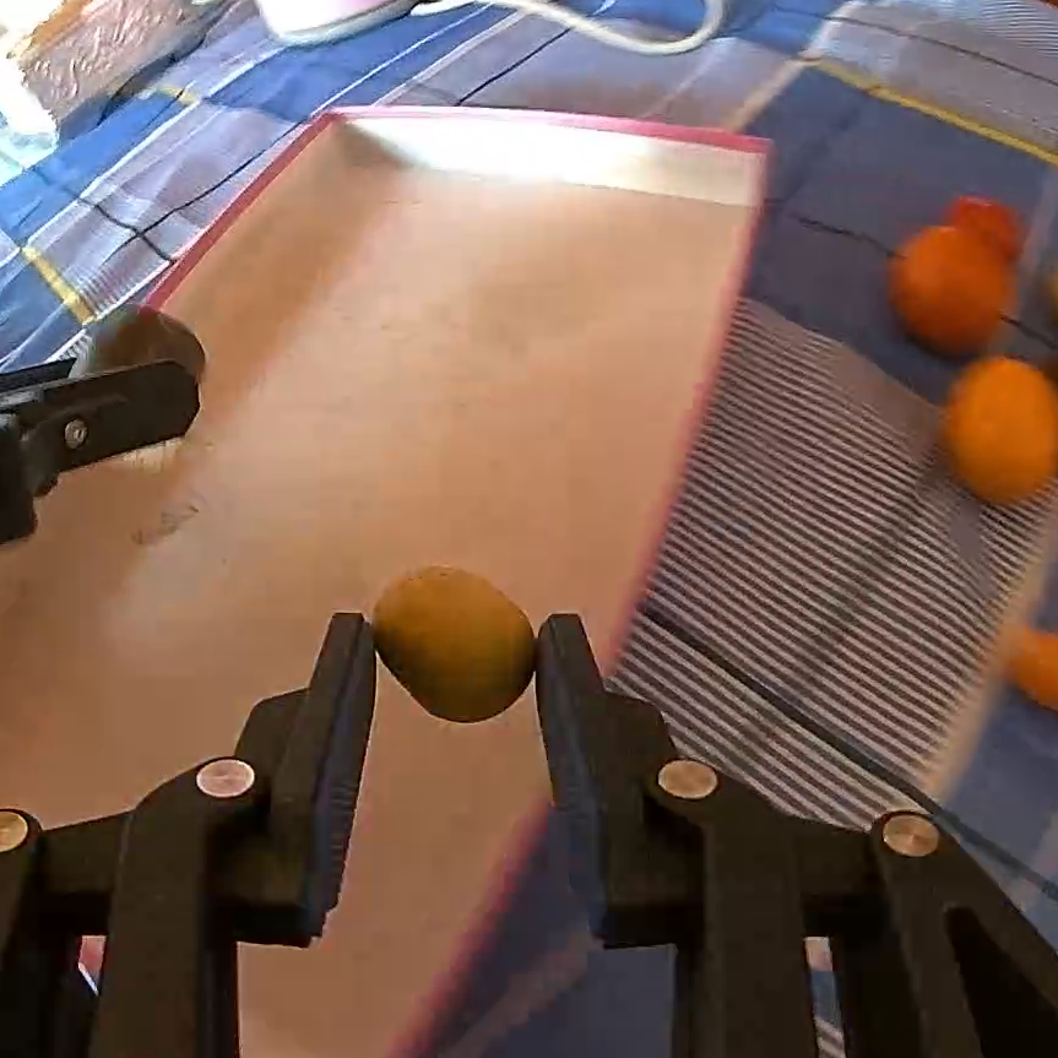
- Is it true that the part of the blue checked cloth at x=826, y=605 is anywhere but the left half of the image?
= yes
- To retreat from the blue checked cloth at x=826, y=605, should a gripper at the image's centre head left or right in the picture?
= left
